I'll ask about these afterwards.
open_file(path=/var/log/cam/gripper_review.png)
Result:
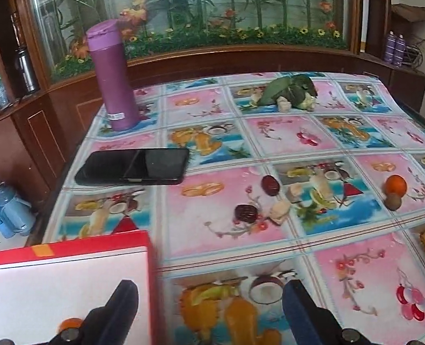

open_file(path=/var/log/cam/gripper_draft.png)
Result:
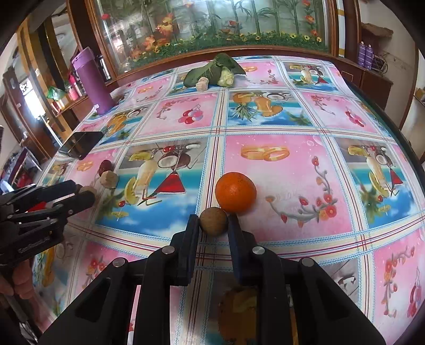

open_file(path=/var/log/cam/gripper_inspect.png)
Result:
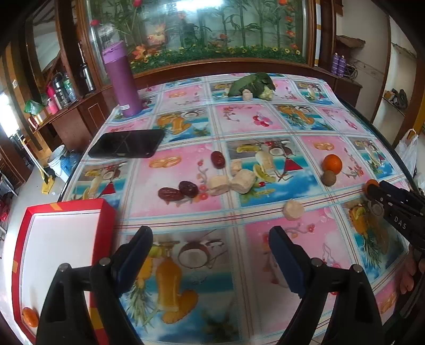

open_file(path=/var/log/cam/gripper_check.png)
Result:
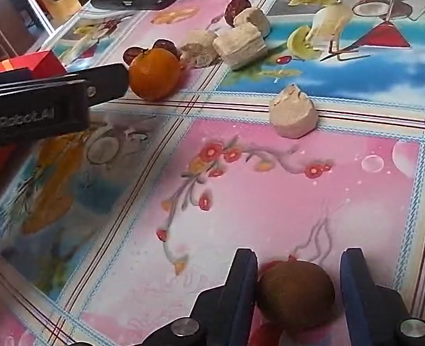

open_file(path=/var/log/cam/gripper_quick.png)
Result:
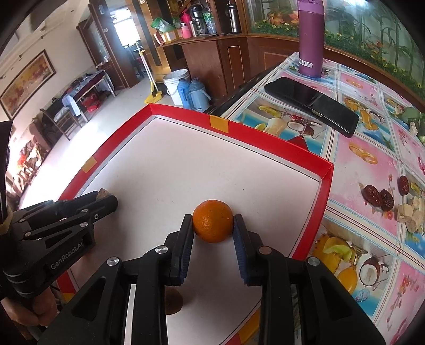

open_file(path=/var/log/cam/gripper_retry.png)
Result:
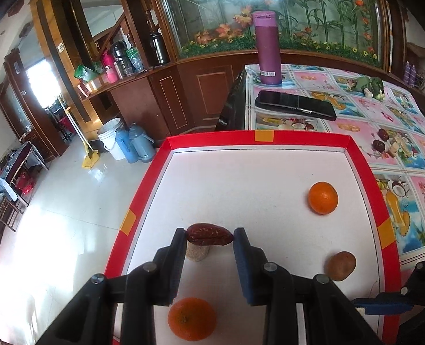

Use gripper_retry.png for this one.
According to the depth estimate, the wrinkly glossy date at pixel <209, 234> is eleven centimetres from the camera.
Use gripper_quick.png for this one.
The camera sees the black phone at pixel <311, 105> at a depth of twenty centimetres.
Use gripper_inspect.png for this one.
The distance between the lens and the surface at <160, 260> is sixteen centimetres.
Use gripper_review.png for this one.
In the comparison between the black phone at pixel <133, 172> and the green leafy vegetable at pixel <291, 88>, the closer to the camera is the black phone.
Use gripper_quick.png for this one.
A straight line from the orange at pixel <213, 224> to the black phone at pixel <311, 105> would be twenty-three centimetres long.
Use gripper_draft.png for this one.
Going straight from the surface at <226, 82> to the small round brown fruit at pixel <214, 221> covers twenty-eight centimetres.
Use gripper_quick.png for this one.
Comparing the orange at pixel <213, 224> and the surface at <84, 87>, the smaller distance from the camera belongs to the orange at pixel <213, 224>.
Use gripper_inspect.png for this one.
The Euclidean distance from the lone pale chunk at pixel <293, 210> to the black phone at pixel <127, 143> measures thirty centimetres.
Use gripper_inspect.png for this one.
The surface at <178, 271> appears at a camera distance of fifteen centimetres.
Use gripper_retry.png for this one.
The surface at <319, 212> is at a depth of fourteen centimetres.
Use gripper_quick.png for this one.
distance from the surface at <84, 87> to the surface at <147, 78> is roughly one hundred thirty-seven centimetres
